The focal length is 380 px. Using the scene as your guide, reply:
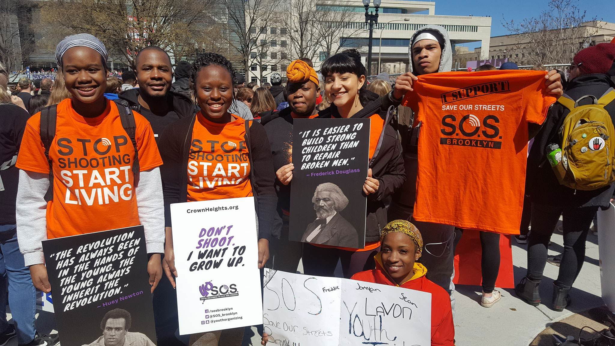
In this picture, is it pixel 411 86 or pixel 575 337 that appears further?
pixel 575 337

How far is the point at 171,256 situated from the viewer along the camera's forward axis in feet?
7.73

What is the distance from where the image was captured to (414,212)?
9.26 ft

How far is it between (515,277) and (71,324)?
4573 millimetres

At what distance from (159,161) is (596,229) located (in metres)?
6.85

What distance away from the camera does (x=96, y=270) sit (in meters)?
2.14

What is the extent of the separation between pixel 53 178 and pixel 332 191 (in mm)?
1646

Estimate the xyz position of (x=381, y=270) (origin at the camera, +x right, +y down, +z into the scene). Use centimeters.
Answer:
(49, 65, 252)

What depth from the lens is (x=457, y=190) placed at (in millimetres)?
2770

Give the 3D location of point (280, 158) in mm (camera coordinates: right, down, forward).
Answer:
(-215, -114, 2943)

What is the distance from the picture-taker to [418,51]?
113 inches

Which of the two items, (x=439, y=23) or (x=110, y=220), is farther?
(x=439, y=23)

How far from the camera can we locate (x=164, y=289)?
2930 millimetres

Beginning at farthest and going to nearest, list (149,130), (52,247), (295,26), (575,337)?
(295,26) > (575,337) > (149,130) > (52,247)

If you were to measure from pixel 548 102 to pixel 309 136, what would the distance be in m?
1.62

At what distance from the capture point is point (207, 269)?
2.36m

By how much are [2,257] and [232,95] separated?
2.32m

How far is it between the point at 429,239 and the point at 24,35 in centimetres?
4628

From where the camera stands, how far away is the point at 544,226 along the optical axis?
371 cm

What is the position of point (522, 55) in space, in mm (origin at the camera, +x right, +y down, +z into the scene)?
(9861, -5395, 17234)

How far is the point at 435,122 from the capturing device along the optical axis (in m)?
2.80

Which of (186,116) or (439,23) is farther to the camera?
(439,23)

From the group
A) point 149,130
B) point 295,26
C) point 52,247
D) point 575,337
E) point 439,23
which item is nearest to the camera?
point 52,247
